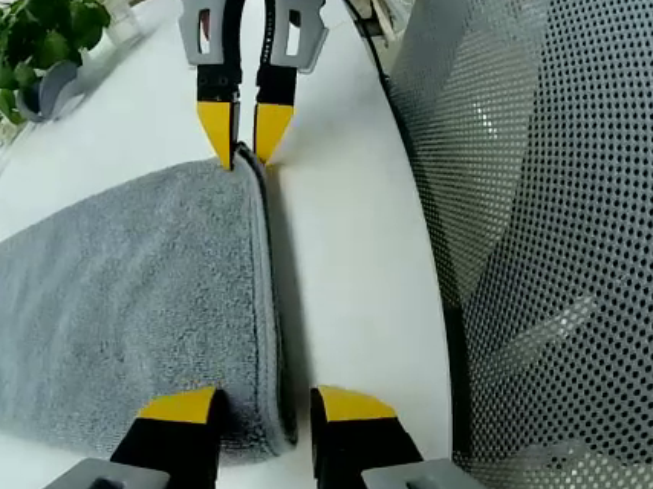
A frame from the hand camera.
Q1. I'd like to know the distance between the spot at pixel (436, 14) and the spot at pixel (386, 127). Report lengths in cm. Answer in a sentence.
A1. The spot at pixel (386, 127) lies at a distance from the spot at pixel (436, 14) of about 9.1 centimetres.

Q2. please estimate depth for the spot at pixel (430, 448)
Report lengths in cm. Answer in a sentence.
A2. Measured from the camera, the spot at pixel (430, 448) is 10.4 centimetres away.

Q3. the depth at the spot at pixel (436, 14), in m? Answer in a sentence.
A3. In this image, the depth of the spot at pixel (436, 14) is roughly 0.167 metres.

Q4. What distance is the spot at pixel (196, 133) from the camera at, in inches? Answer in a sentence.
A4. The spot at pixel (196, 133) has a depth from the camera of 9.2 inches.

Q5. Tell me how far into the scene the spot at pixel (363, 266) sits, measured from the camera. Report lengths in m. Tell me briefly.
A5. The depth of the spot at pixel (363, 266) is 0.151 metres.

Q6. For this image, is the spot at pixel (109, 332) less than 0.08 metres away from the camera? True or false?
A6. false

